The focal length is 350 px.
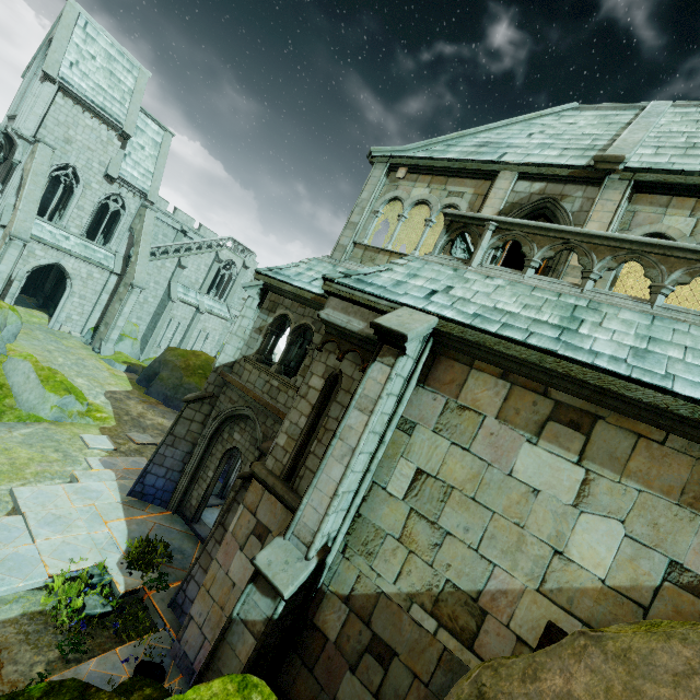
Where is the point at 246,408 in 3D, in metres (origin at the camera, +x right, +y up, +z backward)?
(-3.27, -1.85, -11.08)

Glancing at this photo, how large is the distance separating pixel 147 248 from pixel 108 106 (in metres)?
9.76

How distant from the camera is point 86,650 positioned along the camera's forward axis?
6781 millimetres

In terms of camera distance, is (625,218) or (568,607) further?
(625,218)

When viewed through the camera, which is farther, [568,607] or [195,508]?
[195,508]

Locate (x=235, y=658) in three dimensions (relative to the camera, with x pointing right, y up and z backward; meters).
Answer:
(-1.72, -4.66, -5.28)

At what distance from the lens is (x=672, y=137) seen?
9.57 meters

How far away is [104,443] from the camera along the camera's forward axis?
13898 mm

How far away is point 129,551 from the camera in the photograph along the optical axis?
913 cm

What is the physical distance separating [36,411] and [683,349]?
19.9m

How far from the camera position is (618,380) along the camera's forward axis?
15.0 feet

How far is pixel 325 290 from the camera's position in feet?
24.4

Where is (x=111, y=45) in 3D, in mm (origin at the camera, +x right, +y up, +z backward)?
(-17198, 21921, -25188)

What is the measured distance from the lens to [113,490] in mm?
11305

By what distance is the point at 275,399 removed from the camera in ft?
34.6

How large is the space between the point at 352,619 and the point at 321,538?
1488mm

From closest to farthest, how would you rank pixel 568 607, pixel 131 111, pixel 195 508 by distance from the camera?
pixel 568 607 < pixel 195 508 < pixel 131 111

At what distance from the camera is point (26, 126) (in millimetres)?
22031

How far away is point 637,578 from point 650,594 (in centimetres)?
18

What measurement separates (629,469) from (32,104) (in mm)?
33890

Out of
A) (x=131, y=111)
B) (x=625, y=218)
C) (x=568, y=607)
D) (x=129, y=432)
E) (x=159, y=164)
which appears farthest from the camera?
(x=159, y=164)

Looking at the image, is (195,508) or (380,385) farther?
(195,508)

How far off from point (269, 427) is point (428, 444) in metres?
5.87
